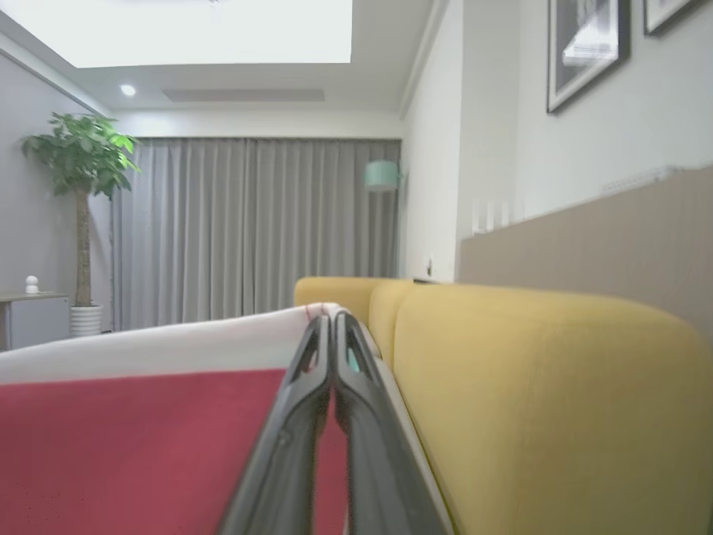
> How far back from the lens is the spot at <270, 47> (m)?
Approximately 2.740m.
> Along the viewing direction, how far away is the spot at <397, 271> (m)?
Close to 3.710m.
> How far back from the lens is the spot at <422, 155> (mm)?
Approximately 2671mm.
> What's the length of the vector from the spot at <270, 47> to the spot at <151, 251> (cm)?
Straight line: 223.5cm.
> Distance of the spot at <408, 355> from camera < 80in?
Yep
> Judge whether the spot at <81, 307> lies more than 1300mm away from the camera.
Yep
